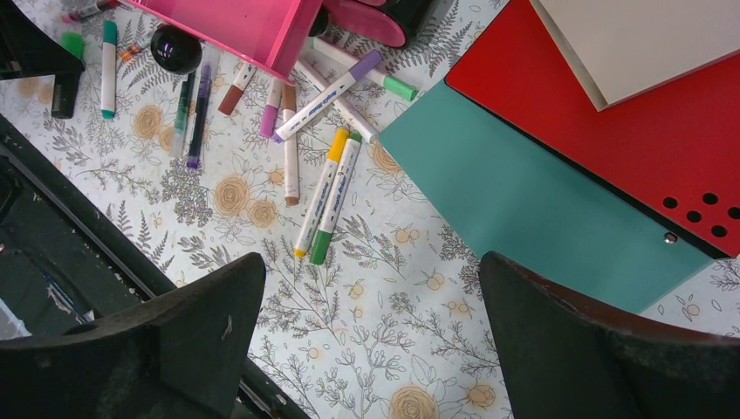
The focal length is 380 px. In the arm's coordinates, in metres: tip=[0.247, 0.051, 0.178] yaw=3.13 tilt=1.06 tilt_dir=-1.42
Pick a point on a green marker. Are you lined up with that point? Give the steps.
Green marker: at (350, 153)
Going straight down, the gripper lands at: (431, 268)
Offset right in the image ≈ -0.068 m
Offset up in the image ≈ 0.103 m
Image right, in the arm's axes = (cos(yaw), sin(yaw)) = (cos(3.13), sin(3.13)) = (-1.000, 0.012)
Image up, in the arm's axes = (-sin(yaw), cos(yaw)) = (-0.012, -1.000)
Move = offset right × image right + offset up × image up = -0.068 × (-1.000, 0.012) + 0.103 × (-0.012, -1.000) = (0.067, -0.104) m
Target = tip + move = (0.247, 0.051) + (0.067, -0.104) = (0.314, -0.053) m
Length of the move = √(0.067² + (-0.104)²) = 0.124 m
Lined up (within 0.02 m)? 0.124 ≥ 0.02, so no
